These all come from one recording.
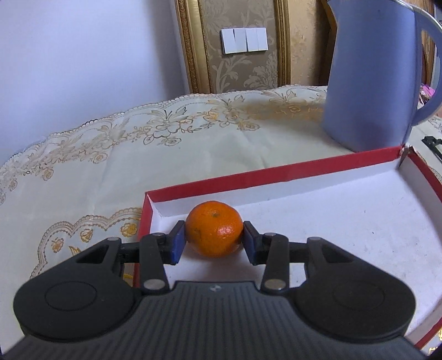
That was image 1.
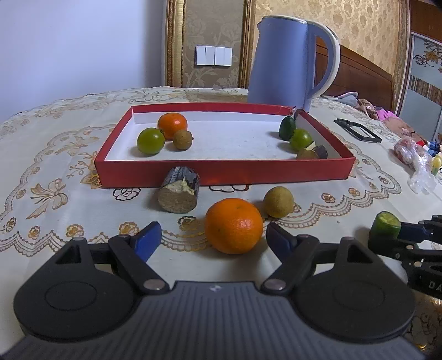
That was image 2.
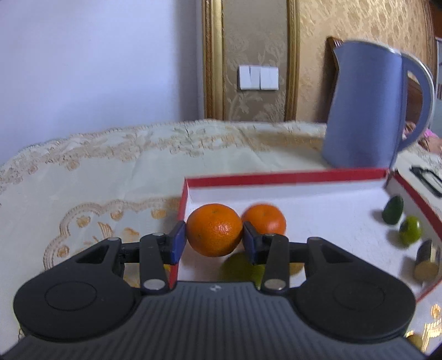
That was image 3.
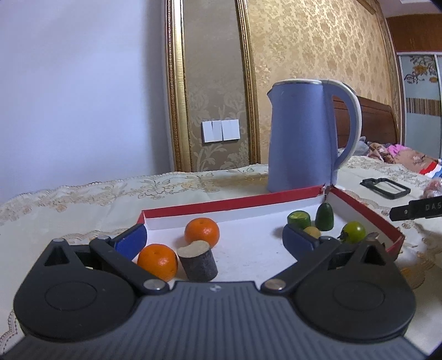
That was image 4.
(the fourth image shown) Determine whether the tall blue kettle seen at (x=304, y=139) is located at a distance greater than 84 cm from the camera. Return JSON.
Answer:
{"result": false}
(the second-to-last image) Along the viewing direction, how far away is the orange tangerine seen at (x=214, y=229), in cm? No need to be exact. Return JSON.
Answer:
{"result_cm": 13}
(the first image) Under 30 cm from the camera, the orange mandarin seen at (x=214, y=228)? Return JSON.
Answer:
{"result": true}
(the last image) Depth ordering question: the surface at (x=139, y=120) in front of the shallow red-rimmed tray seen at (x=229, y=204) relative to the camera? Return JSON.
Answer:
{"result": false}
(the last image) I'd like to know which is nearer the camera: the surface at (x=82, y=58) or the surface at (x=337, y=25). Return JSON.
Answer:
{"result": "surface at (x=82, y=58)"}
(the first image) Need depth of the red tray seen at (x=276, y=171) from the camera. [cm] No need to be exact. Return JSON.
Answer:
{"result_cm": 19}
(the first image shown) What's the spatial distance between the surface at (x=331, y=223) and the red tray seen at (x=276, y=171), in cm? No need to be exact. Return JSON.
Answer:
{"result_cm": 7}
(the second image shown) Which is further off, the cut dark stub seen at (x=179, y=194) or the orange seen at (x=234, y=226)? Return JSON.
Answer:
{"result": "cut dark stub"}
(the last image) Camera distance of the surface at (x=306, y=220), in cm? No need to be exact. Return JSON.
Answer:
{"result_cm": 25}
